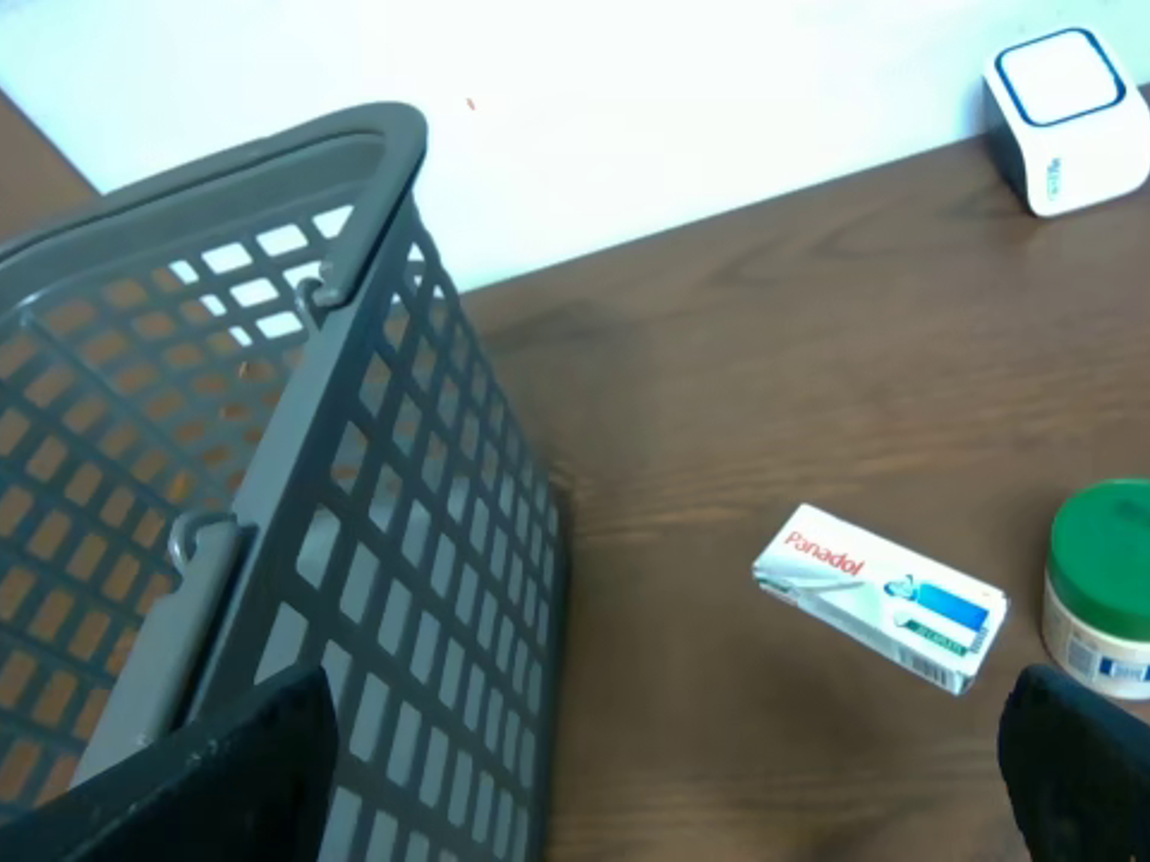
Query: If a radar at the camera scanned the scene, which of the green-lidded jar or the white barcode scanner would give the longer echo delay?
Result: the white barcode scanner
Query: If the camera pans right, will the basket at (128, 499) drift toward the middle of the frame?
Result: no
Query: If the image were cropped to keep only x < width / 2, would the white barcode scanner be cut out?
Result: yes
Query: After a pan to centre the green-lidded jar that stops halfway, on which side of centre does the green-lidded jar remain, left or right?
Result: right
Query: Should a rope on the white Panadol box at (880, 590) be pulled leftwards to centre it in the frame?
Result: yes
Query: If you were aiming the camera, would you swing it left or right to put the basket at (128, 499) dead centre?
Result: left
